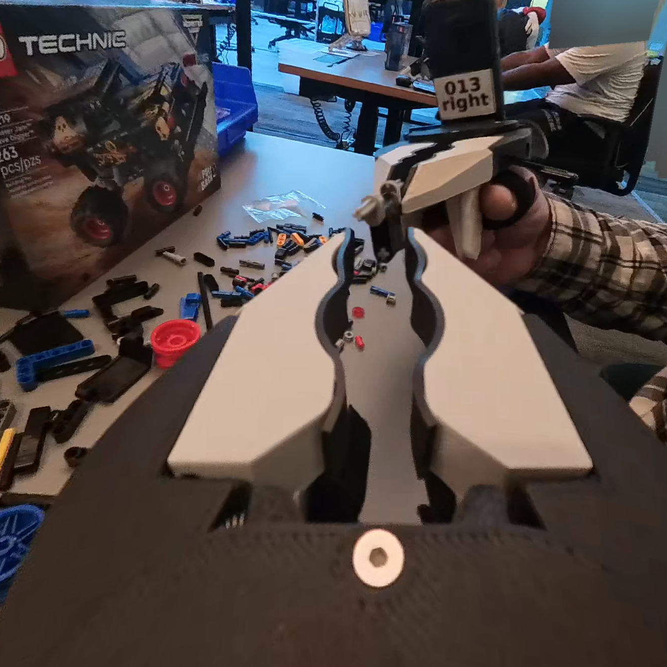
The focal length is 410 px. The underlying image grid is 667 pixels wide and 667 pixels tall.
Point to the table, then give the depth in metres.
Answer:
(296, 159), 0.607 metres

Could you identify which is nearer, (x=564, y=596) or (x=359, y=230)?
(x=564, y=596)

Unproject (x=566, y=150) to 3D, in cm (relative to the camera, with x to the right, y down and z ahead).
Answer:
(110.4, -87.0, 169.4)

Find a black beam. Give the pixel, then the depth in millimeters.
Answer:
(382, 237), 163 millimeters

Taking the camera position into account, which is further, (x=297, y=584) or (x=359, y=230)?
(x=359, y=230)

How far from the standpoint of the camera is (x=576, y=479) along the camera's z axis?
6.2 centimetres

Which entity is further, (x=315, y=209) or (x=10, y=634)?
(x=315, y=209)

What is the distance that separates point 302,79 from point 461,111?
64.71 inches

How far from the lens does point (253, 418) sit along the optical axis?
75 mm

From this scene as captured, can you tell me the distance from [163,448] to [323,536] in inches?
1.26

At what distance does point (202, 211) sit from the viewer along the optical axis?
45.9 centimetres

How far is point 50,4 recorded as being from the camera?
0.247 m

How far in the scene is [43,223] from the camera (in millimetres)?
294

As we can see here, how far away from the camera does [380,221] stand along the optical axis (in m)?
0.154

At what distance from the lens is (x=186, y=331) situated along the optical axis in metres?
0.299

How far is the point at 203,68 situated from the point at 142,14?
0.094m

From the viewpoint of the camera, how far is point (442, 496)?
0.788 feet

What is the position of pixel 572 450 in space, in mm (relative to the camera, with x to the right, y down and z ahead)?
(39, 18, 65)
